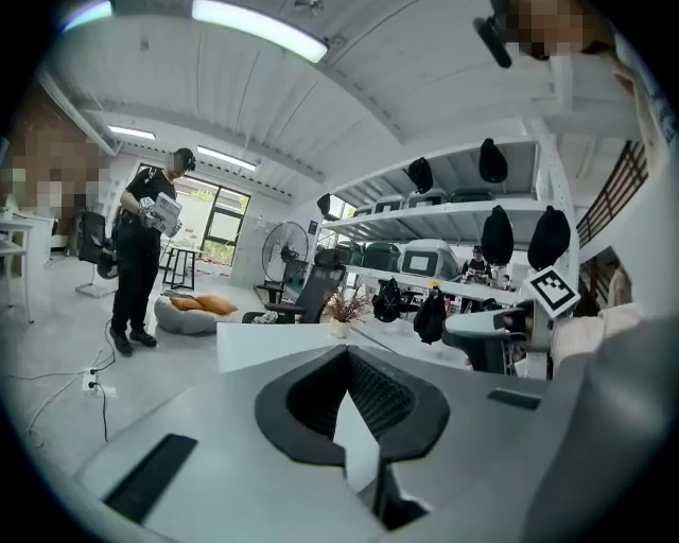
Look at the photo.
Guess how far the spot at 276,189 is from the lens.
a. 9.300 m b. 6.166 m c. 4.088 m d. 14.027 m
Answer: c
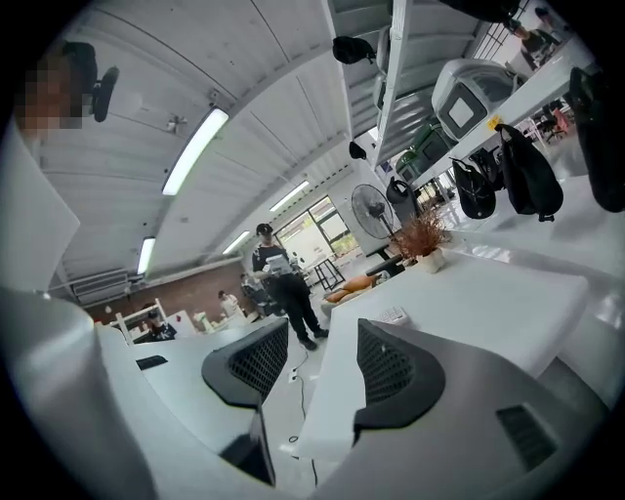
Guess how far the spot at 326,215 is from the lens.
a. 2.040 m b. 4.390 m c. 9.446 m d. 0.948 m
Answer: b
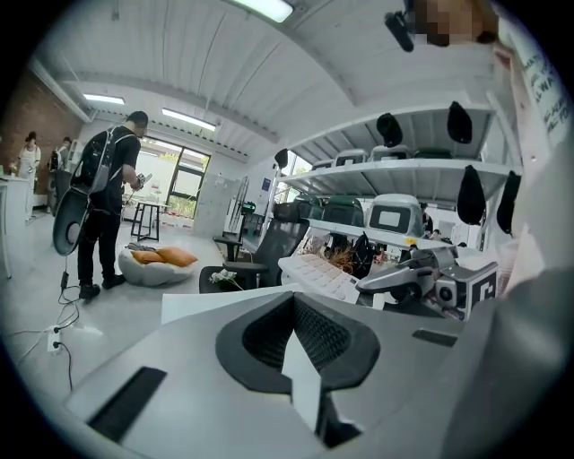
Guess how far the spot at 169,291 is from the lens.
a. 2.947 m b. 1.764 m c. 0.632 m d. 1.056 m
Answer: d
